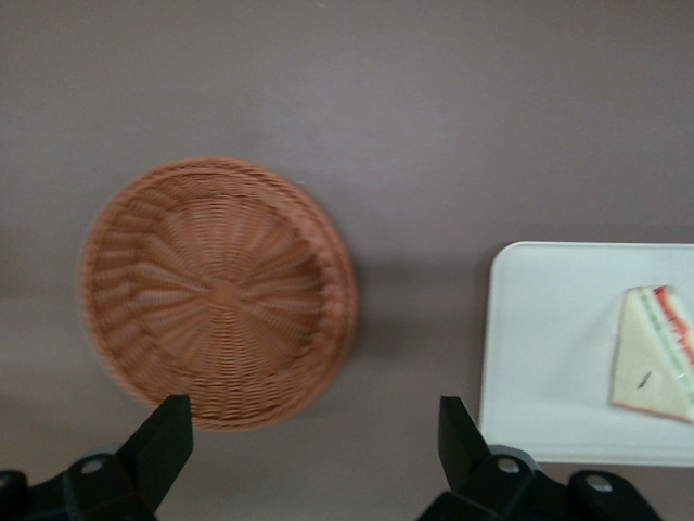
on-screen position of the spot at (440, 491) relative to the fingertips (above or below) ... below
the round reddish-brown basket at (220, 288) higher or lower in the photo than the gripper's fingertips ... higher
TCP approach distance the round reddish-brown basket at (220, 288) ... 31 cm
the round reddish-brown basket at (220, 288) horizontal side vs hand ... left
